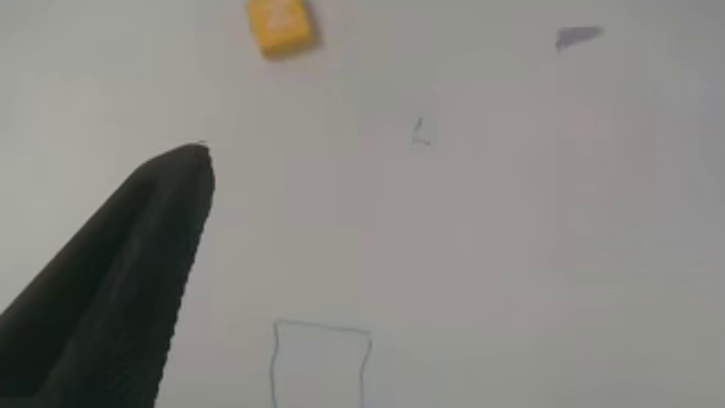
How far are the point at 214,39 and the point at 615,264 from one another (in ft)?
0.831

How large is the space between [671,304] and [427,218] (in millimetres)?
140

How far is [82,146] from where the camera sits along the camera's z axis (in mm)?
411

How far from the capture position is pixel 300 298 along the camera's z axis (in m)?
0.392

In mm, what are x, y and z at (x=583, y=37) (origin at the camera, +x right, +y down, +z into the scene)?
(127, -95, 411)

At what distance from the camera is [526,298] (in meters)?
0.387

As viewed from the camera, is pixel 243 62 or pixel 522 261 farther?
pixel 243 62

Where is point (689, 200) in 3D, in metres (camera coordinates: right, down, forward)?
(0.181, -0.002, 0.392)

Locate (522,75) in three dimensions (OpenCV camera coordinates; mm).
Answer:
(91, -72, 408)

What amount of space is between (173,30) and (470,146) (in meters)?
0.178

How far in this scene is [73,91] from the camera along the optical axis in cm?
41.7

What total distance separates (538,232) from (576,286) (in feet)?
0.117

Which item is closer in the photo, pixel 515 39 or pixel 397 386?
pixel 397 386

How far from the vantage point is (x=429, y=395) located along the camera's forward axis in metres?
0.381

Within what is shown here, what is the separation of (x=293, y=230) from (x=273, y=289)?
0.108ft

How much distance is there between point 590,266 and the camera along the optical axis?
0.388 m

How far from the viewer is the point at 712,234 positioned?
1.274 ft

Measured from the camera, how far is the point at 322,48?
0.416m

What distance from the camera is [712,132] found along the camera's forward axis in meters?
0.398

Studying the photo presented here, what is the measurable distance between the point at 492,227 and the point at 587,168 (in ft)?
0.206

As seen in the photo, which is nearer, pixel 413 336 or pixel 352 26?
pixel 413 336
